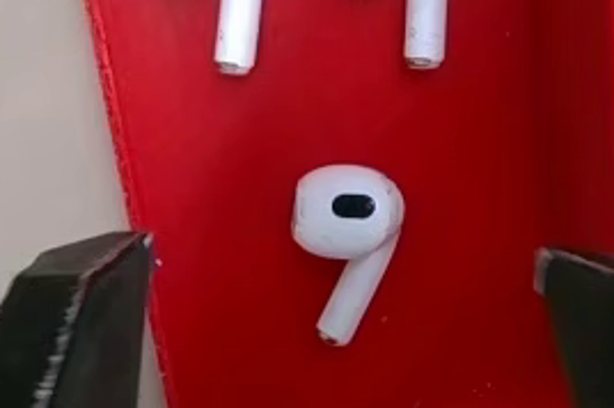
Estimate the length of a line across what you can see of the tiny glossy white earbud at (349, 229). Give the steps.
True size ≈ 2.9 cm
Opposite edges: (349, 166), (349, 342)
Apparent size = 342 - 166 = 176 px
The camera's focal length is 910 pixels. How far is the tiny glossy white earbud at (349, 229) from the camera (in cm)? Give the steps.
Depth = focal length · true size / apparent size = 910 · 2.9 / 176 = 15.0 cm
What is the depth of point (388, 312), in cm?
15.3
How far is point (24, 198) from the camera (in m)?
0.15
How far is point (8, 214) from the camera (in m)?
0.15
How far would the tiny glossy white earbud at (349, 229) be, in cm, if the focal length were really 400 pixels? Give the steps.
Depth = focal length · true size / apparent size = 400 · 2.9 / 176 = 6.6 cm
